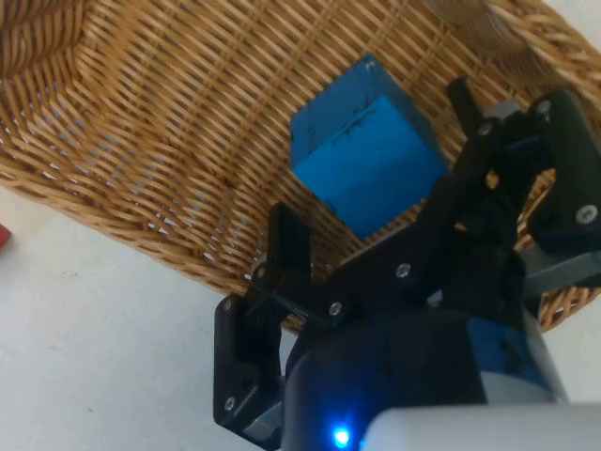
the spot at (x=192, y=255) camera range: 277 millimetres
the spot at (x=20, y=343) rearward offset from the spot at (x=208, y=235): 109 millimetres
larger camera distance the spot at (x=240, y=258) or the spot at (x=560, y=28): the spot at (x=240, y=258)
